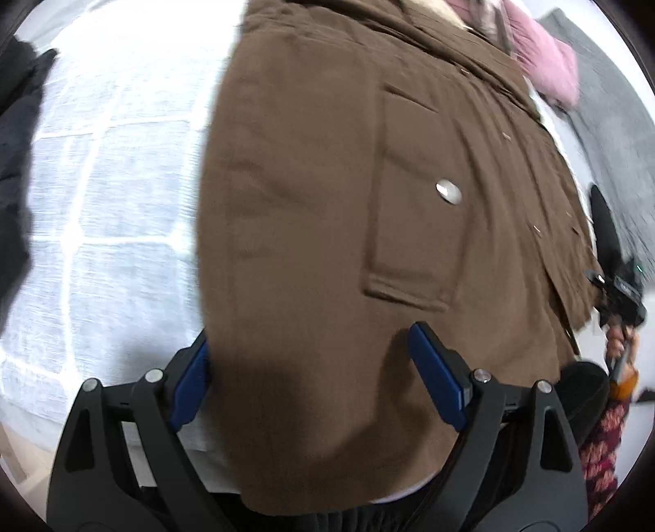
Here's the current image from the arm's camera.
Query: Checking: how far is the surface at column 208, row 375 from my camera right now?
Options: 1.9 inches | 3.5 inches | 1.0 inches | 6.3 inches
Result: 3.5 inches
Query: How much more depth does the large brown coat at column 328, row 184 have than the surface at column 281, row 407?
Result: 0.8 inches
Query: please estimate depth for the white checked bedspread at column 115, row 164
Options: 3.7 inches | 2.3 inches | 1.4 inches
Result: 3.7 inches
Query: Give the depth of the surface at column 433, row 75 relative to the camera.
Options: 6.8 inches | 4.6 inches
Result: 6.8 inches
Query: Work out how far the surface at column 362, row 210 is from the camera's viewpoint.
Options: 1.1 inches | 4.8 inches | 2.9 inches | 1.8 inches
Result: 4.8 inches
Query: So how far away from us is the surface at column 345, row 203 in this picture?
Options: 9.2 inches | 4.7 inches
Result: 4.7 inches
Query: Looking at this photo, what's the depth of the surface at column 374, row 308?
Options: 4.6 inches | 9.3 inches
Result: 4.6 inches
